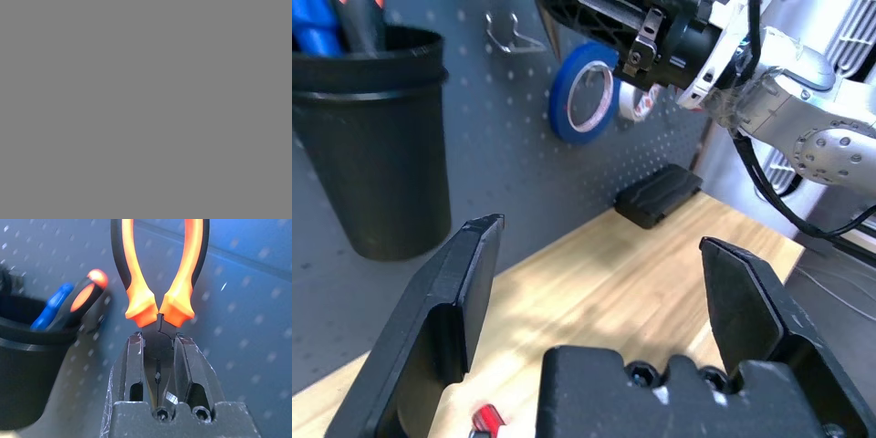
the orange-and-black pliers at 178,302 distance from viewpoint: 104 mm
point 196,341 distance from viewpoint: 173 mm
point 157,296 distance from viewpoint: 187 mm
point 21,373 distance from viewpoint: 150 mm
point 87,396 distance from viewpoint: 254 mm
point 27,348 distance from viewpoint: 140 mm
